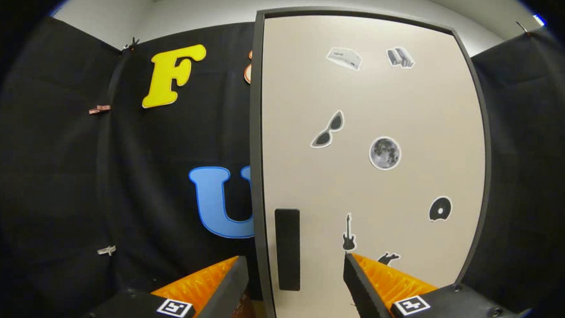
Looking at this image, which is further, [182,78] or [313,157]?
[182,78]

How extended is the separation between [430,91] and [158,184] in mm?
887

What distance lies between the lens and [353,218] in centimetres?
25.3

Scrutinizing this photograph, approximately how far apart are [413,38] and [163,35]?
1144 mm

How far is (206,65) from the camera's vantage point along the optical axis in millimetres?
752

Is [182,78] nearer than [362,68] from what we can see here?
No

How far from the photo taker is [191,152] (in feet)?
2.436

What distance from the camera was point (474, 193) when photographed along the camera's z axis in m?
0.219

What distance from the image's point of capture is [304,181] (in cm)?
26.2

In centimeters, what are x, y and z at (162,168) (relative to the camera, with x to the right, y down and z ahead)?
(-47.5, 3.9, 73.5)

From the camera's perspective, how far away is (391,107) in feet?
0.799

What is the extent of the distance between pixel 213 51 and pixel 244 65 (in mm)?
174

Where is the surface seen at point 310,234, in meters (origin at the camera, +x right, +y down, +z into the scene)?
(0.037, 0.115, 0.262)

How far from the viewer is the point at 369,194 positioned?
0.250m

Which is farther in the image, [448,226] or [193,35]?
[193,35]

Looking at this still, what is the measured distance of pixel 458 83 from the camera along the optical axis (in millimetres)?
221

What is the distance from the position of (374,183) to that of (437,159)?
10.3cm

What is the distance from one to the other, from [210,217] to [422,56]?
31.98 inches

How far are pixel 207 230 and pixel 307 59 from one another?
0.731 metres

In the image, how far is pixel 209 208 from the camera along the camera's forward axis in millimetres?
728

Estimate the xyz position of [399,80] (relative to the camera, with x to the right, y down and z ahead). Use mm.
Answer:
(159, -127, 240)
